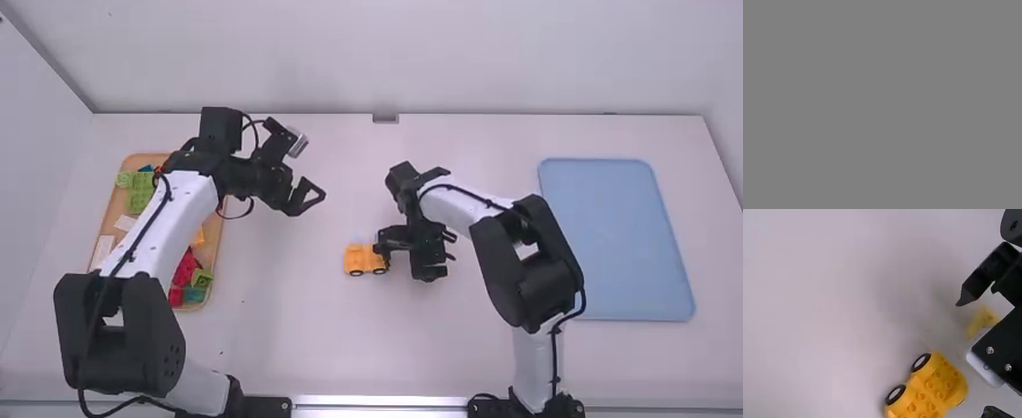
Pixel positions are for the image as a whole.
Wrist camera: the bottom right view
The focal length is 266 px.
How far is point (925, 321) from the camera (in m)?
0.328
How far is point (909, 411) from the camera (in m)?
0.268
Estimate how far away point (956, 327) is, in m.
0.338
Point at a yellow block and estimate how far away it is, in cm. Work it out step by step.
Position in the image: (982, 322)
Edges: (966, 329), (993, 311)
Span in pixels = sqrt((993 - 966)^2 + (329 - 311)^2) = 32 px
True span: about 4.2 cm
Distance = focal length * true span / span in pixels = 266 * 4.2 / 32 = 34.9 cm
